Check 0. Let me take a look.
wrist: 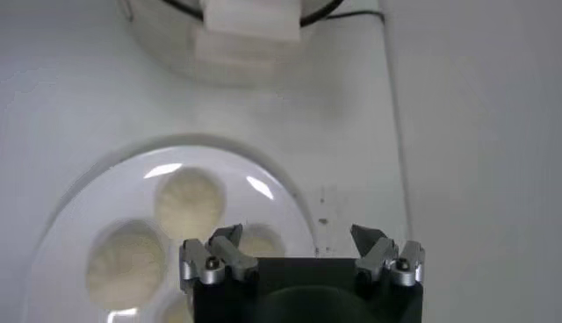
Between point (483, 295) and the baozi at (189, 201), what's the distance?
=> 40.4 cm
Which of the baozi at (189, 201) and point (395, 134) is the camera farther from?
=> point (395, 134)
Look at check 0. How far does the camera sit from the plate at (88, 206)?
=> 31.8 cm
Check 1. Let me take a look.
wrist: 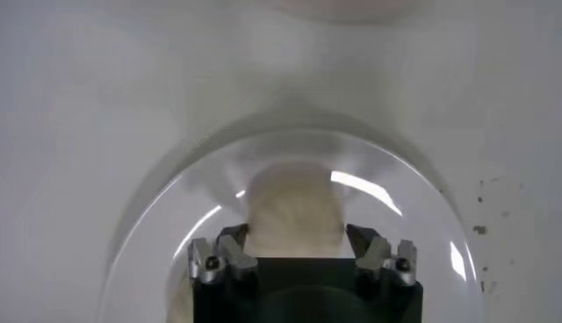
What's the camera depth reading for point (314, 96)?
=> 25.4 cm
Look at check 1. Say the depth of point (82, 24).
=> 23.1 cm
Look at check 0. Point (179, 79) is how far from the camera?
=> 38.0 cm
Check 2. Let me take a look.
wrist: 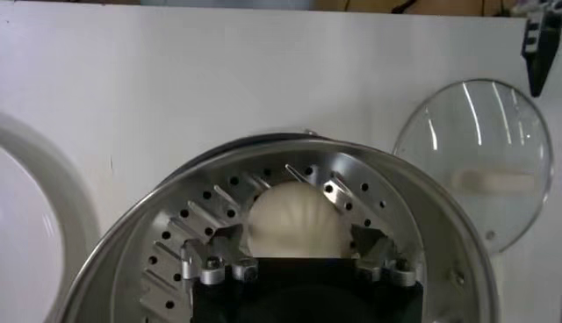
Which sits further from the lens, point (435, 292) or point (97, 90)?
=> point (97, 90)
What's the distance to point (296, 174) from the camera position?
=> 24.5 cm
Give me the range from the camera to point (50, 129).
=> 33.2 cm
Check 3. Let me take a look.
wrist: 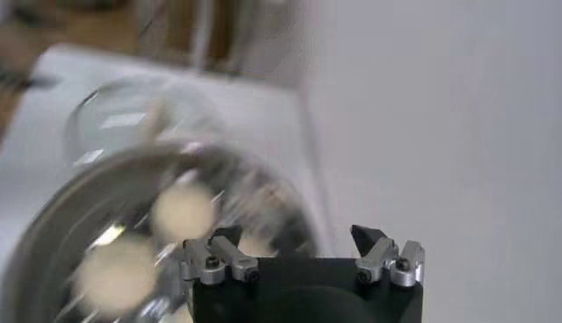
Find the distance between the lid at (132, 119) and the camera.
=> 57.7 cm
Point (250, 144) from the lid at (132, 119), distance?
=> 24.6 cm
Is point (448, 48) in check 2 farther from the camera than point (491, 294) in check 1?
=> yes
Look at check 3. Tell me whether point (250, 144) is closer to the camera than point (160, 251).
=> no
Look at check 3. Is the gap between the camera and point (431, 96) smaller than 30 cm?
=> no
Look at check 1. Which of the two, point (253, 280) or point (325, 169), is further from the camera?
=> point (325, 169)
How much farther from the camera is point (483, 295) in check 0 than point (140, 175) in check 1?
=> 14.2 cm
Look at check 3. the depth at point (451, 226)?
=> 37.2 cm
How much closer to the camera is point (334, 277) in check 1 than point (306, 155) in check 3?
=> 53.6 cm
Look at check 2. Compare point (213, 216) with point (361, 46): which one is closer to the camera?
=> point (213, 216)
